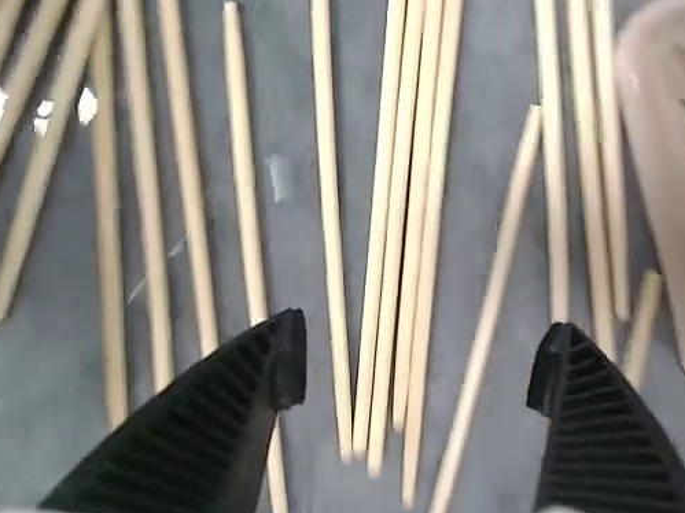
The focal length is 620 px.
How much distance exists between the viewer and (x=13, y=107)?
0.200 meters

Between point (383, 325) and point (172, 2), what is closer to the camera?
point (172, 2)

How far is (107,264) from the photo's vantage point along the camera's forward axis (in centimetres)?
21.4

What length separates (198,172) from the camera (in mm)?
206

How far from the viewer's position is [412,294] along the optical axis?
22.0 centimetres

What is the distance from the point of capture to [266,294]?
0.220 meters

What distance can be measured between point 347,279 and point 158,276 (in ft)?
0.215

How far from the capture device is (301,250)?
0.708ft

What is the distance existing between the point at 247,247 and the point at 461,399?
97 millimetres

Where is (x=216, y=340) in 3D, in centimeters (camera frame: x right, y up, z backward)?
(-4.5, -3.0, -22.2)

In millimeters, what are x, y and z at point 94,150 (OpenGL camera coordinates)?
(-81, 35, -204)

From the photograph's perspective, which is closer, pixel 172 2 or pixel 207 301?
pixel 172 2

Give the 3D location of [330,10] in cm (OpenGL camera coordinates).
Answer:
(-0.4, 7.9, -19.6)

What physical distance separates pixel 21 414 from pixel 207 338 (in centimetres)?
7.5

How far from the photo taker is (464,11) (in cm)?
19.6

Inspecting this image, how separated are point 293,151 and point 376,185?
1.20 inches

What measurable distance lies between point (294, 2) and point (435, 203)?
0.263 ft

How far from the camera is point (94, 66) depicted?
0.197 metres

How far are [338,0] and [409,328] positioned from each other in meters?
0.114

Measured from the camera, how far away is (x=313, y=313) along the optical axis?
0.223 metres

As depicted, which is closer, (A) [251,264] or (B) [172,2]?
(B) [172,2]
